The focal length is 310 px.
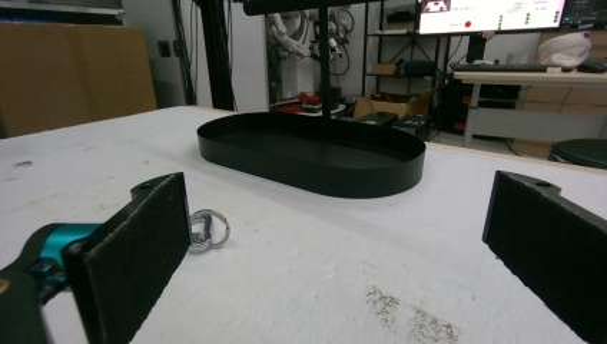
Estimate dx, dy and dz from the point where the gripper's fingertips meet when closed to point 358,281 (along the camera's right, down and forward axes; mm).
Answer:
(24, 58, 71)

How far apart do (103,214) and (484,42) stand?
1810mm

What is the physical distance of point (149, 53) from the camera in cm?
215.2

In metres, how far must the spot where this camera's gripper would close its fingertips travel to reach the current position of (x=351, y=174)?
0.16

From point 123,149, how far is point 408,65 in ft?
9.18

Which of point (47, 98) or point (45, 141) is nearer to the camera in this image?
point (45, 141)

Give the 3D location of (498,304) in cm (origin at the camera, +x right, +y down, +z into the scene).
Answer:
(10.4, 7.0, 16.3)

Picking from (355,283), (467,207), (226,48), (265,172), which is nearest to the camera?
(355,283)

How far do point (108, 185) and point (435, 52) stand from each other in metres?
2.94

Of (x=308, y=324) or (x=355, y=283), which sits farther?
(x=355, y=283)

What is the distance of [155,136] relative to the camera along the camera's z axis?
486 mm

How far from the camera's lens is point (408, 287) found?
178mm

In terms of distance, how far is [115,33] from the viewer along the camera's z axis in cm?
166.9

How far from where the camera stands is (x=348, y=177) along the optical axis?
27.5cm

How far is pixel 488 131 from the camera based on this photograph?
1.65 metres

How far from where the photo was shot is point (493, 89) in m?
1.95

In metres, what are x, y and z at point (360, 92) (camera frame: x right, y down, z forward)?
(0.616, -0.855, 3.367)

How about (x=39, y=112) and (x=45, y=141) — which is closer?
(x=45, y=141)

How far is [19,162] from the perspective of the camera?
1.306 feet

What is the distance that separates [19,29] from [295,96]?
203.9cm

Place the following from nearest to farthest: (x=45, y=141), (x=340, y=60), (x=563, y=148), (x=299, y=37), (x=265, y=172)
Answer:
(x=265, y=172) < (x=45, y=141) < (x=563, y=148) < (x=299, y=37) < (x=340, y=60)

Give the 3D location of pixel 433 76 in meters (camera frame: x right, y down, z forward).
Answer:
(1.123, -0.819, 2.679)

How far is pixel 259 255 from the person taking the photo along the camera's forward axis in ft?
0.69

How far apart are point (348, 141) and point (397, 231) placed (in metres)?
0.21

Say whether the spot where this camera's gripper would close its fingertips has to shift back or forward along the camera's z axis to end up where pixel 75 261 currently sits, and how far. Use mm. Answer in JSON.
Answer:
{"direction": "back", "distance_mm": 60}

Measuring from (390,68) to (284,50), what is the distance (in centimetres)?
101.8

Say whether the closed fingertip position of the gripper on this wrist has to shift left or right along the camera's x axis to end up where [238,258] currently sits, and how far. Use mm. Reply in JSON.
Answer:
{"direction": "left", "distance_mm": 52}
